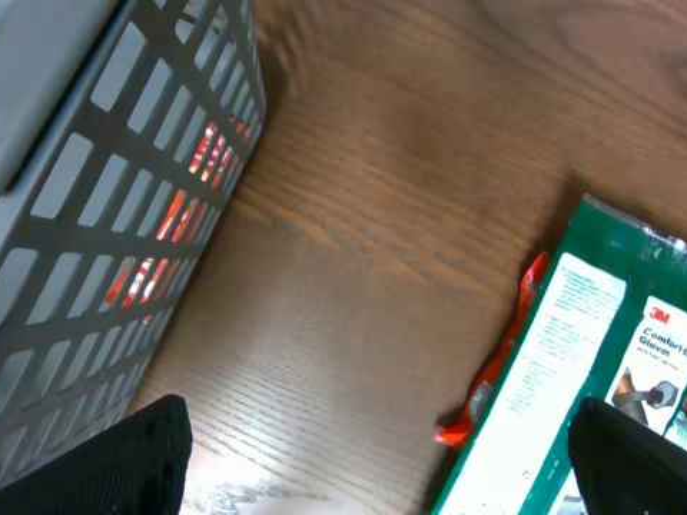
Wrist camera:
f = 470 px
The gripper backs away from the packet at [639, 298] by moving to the left.
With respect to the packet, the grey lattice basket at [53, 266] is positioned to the left in the frame.
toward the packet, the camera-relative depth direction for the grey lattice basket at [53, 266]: farther
